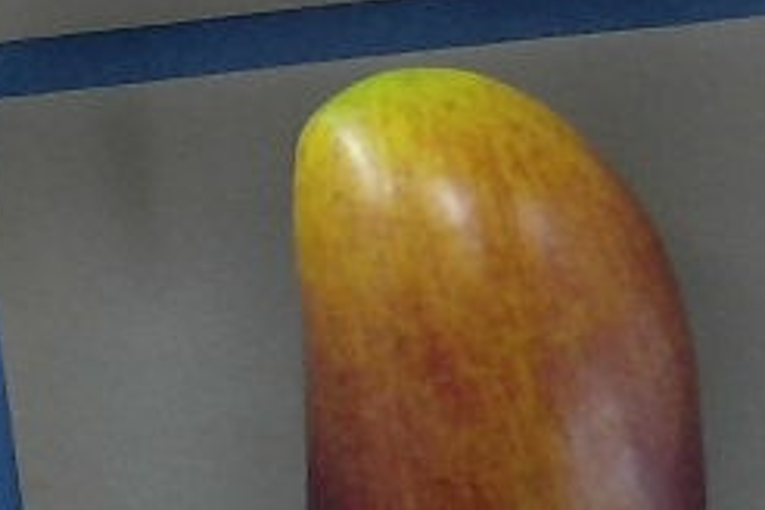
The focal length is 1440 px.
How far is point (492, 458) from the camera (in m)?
0.204
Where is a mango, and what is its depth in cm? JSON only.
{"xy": [502, 458], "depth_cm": 20.4}
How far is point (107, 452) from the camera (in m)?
0.255
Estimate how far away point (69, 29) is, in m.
0.249
